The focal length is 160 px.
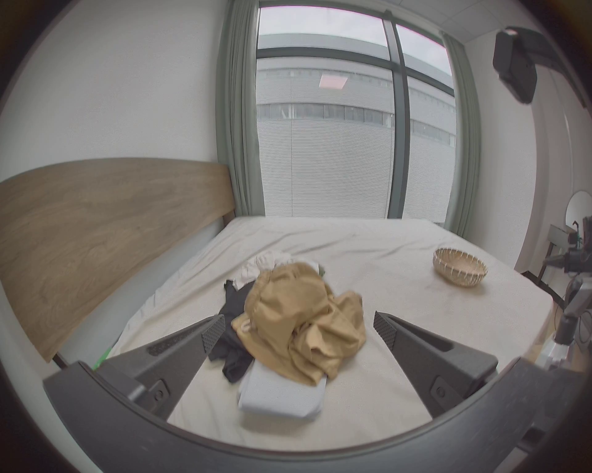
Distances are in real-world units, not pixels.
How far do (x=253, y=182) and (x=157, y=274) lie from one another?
40.16 inches

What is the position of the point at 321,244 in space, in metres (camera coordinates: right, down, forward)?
(0.145, 0.047, 0.863)

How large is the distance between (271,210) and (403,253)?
1.175 metres

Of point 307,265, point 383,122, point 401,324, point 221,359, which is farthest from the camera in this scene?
point 383,122

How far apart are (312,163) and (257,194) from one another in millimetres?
570

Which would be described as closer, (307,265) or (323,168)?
(307,265)

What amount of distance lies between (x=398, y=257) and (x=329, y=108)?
1.386 meters

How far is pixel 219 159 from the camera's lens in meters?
1.229

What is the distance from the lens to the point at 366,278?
583 millimetres

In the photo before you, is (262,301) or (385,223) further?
(385,223)

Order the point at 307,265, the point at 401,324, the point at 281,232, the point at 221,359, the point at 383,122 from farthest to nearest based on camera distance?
the point at 383,122
the point at 281,232
the point at 307,265
the point at 221,359
the point at 401,324

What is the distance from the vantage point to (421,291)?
47.9 cm

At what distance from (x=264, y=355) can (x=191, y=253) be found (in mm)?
765

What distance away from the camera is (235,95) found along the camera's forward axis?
985 millimetres

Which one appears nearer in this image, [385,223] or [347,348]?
[347,348]

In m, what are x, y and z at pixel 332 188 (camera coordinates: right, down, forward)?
(0.362, -0.453, 1.468)

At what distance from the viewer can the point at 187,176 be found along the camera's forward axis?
2.398 feet

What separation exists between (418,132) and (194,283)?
6.870 feet

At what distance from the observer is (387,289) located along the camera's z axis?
514mm

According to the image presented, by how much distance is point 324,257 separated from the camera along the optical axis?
0.737 meters

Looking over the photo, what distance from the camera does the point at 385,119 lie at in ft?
4.000

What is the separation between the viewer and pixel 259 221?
1.283 metres

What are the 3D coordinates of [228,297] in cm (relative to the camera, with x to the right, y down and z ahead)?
(-20.7, 19.2, 45.9)
